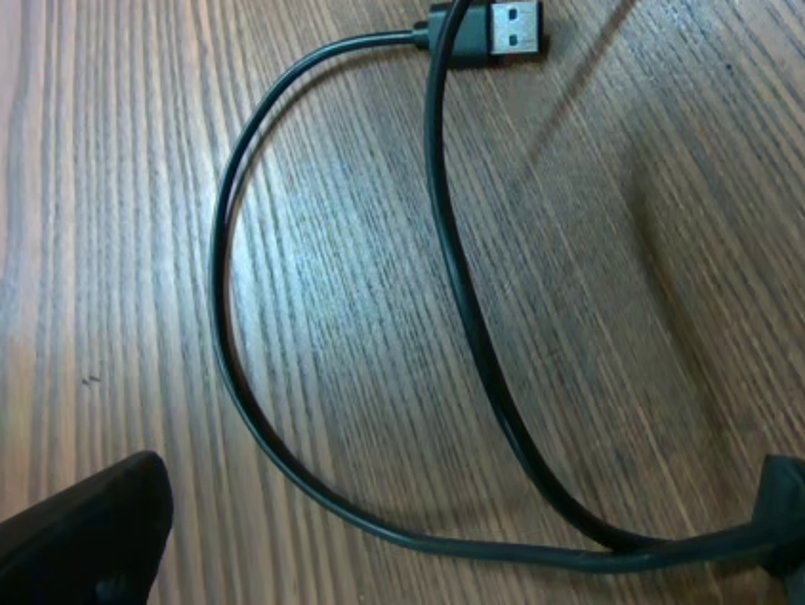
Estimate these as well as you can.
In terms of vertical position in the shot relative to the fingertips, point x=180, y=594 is further down.
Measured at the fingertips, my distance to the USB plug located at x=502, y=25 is 10.9 centimeters.
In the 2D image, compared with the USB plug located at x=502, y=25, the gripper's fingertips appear lower.
